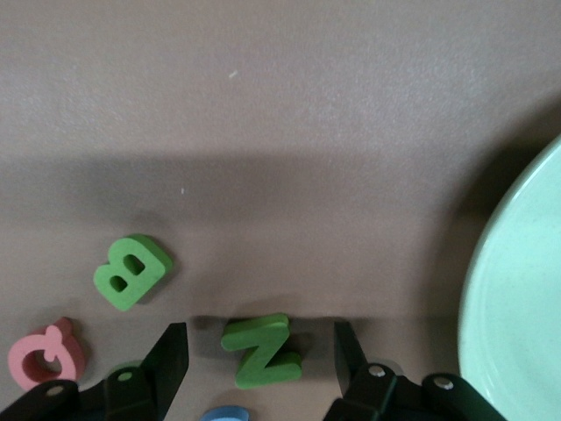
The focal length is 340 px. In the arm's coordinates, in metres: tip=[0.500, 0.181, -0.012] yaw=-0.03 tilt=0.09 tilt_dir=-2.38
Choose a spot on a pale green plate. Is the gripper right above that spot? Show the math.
Pale green plate: pixel (511, 303)
Where the gripper would land: (260, 335)
Gap right in the image: about 0.110 m
Gap up in the image: about 0.023 m
Image right, in the arm's axes = (cos(yaw), sin(yaw)) = (cos(-0.03), sin(-0.03)) = (1.000, -0.030)
Image up, in the arm's axes = (-sin(yaw), cos(yaw)) = (0.030, 1.000)
Move = gap right * image right + gap up * image up = 0.110 * (1.000, -0.030) + 0.023 * (0.030, 1.000) = (0.111, 0.020) m
Target = tip + move = (0.500, 0.181) + (0.111, 0.020) = (0.611, 0.201) m
Length of the move = sqrt(0.111^2 + 0.020^2) = 0.113 m
Lined up (within 0.02 m)? 0.113 >= 0.02, so no
